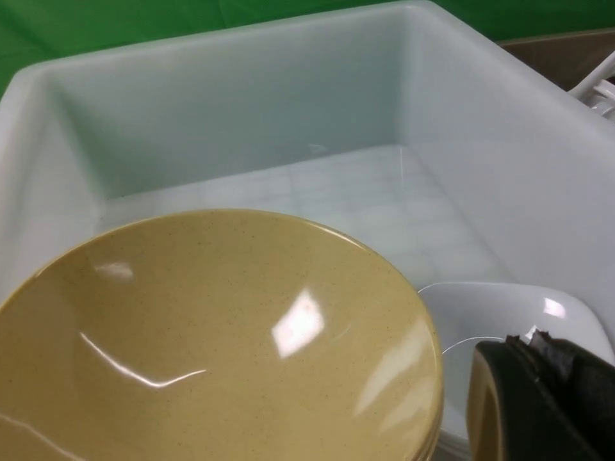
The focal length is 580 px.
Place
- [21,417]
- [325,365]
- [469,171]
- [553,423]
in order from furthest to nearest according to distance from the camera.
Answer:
[469,171] → [325,365] → [21,417] → [553,423]

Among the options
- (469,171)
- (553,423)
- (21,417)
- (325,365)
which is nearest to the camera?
(553,423)

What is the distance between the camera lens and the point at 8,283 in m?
0.334

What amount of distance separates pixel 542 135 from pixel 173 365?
283 millimetres

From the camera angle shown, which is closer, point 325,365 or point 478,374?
point 478,374

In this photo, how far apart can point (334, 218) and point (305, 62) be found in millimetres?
153

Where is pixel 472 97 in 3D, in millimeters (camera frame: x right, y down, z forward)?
(133, -108, 470)

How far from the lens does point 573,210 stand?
1.212ft

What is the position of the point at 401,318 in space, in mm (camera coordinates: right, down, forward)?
(50, 47, 308)

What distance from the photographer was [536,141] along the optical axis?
15.60 inches

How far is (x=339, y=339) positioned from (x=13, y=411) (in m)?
0.172

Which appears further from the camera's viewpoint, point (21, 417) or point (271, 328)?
point (271, 328)

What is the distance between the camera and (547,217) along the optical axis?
0.397 meters

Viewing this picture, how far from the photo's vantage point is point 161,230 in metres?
0.362

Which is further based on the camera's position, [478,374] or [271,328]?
[271,328]

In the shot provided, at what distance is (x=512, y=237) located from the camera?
446 millimetres

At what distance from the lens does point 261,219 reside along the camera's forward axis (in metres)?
0.376

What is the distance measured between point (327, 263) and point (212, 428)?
0.388ft

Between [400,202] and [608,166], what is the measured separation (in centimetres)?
22.9

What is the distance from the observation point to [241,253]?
375mm

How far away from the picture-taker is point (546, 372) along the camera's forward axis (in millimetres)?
103

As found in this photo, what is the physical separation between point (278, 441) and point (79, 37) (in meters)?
0.421

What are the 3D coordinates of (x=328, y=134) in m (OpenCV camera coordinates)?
(0.022, -0.101, 0.607)
